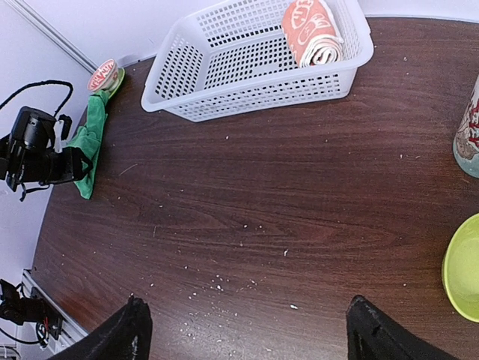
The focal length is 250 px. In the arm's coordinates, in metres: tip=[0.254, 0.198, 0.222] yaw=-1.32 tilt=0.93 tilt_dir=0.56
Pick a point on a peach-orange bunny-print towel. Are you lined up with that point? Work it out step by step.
Peach-orange bunny-print towel: pixel (310, 29)
Going straight down, the gripper lands at: (317, 298)
Error right in the picture ≈ 0.061 m (measured parallel to the ground, though from here the point appears left of the landing spot)
Error up in the picture ≈ 0.364 m
Picture right, in the arm's axes = (cos(yaw), sin(yaw)) = (cos(-1.32), sin(-1.32)) = (0.248, -0.969)
Picture up, in the arm's axes = (-sin(yaw), cos(yaw)) = (0.969, 0.248)
Move = error right · picture right + error up · picture up = 0.061 · (0.248, -0.969) + 0.364 · (0.969, 0.248) = (0.368, 0.031) m
Target = tip + move = (0.254, 0.198) + (0.368, 0.031) = (0.622, 0.229) m
Distance to move = √(0.368² + 0.031²) = 0.369 m
Lined up (within 0.02 m)? 0.369 ≥ 0.02, so no
